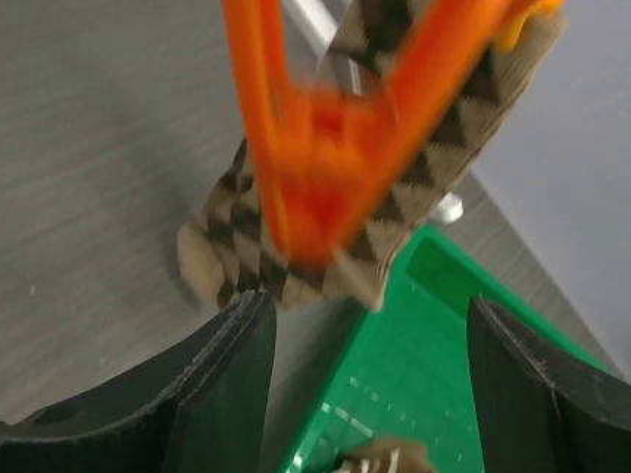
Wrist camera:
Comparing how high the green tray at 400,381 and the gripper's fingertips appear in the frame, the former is lower.
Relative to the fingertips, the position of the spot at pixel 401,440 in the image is lower.
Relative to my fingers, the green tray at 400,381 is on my right.
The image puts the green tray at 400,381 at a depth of 48.4 cm.
